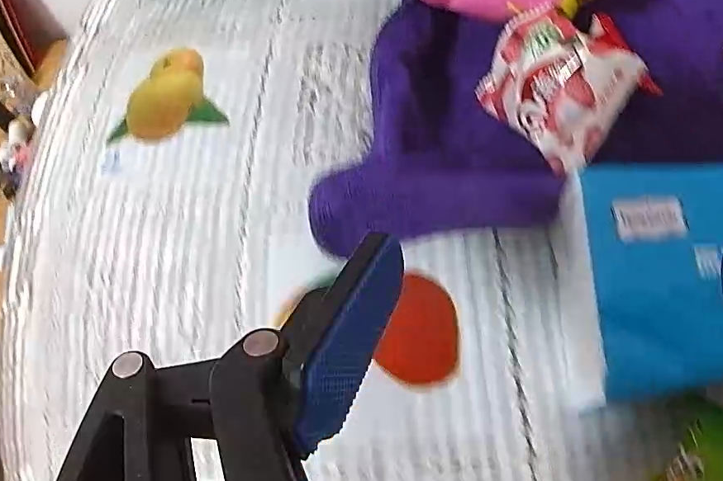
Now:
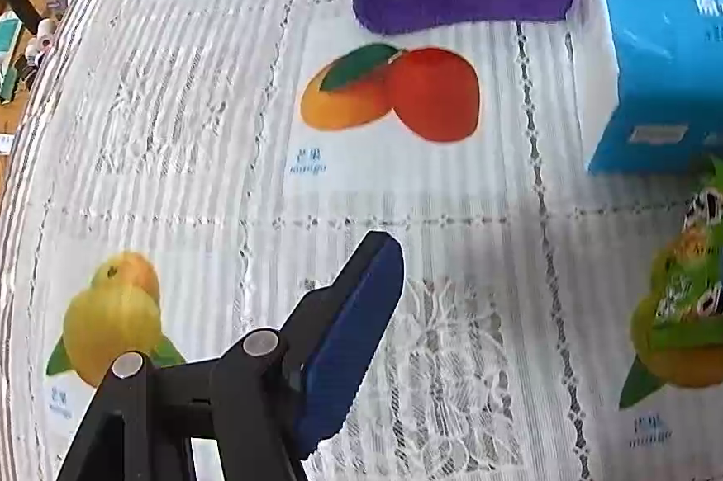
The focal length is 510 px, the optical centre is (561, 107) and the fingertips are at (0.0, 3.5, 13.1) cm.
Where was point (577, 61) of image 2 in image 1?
[563, 289]
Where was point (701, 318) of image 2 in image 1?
out of view
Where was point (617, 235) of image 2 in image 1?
[606, 470]
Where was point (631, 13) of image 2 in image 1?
[620, 288]
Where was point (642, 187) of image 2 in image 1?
[631, 419]
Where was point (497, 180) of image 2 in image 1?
[483, 423]
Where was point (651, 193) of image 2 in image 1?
[640, 424]
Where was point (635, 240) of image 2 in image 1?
[623, 470]
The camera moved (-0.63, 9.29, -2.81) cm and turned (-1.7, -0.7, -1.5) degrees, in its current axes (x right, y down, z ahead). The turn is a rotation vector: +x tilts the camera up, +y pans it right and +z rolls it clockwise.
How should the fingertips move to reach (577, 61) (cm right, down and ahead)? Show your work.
Match in image 1: (563, 289)
Lens distortion: small
Without the rotation = (563, 289) rotated by (1.7, 0.7, 1.5) degrees = (565, 272)
Disparity in y = 272 - 61 = 211 px
Pixels from centre = 272 - 107 = 165 px
Depth = (focal length * move down - pixels from centre * move ahead) / disparity = (510 * 9.29 - 165 * (-2.81)) / 211 = (4737.9 - (-463.65)) / 211 = 5201.55 / 211 = 24.7 cm
Right of the camera = (x - centre x) * depth / focal length = (577 - 561) * 24.7 / 510 = 0.8 cm
Down from the camera = (y - centre y) * depth / focal length = (61 - 107) * 24.7 / 510 = -2.2 cm
From the fingertips = (right, down, depth) - fingertips = (0.8, -2.2, 24.7) - (0.0, 3.5, 13.1) = (0.8, -5.7, 11.6) cm
If I closed now, would that point be between the fingertips? no
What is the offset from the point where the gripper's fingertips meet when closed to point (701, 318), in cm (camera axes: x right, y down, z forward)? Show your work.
Match in image 1: out of view, so can't triangulate
Depth by eye ≈ 17.3 cm
Right of the camera ≈ 5.2 cm
Down from the camera ≈ 7.9 cm
From the fingertips = (right, down, depth) - fingertips = (5.2, 7.9, 17.3) - (0.0, 3.5, 13.1) = (5.2, 4.4, 4.2) cm
If I closed now, would that point be between the fingertips? no
